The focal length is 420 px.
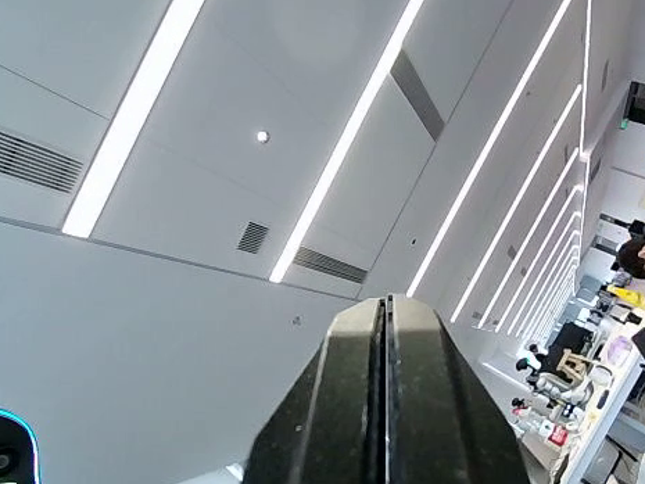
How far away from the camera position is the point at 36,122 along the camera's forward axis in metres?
1.532

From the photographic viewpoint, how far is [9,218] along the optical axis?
159.5cm

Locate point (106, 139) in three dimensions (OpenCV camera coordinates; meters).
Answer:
(-0.765, -0.359, 1.682)

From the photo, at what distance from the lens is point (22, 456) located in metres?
0.231

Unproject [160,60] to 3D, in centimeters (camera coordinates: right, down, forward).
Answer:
(-57.2, -64.4, 168.9)

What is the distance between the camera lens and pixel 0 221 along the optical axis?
1.612m

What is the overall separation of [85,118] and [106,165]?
0.169m

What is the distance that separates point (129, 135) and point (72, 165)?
21.9cm

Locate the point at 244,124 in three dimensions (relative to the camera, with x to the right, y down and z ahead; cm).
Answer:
(-35.7, -55.1, 213.5)

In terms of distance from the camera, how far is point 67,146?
5.312 feet

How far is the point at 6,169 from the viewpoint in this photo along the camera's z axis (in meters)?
1.529

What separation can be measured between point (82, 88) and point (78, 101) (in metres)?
0.048

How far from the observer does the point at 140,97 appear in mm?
1697

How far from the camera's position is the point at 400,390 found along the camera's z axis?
0.060 metres

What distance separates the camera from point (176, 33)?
1.692 m
